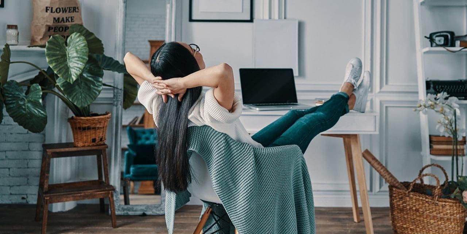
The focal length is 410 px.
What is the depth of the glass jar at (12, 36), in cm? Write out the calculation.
Edges: (12, 24), (12, 45)
Real size: about 14.2 cm
Size in the image = 45 - 24 = 21 px
Depth = focal length * real size / size in the image = 410 * 14.2 / 21 = 277.2 cm
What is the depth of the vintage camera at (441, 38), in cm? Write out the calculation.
Edges: (428, 36), (454, 36)
Real size: about 18.5 cm
Size in the image = 454 - 428 = 26 px
Depth = focal length * real size / size in the image = 410 * 18.5 / 26 = 291.7 cm
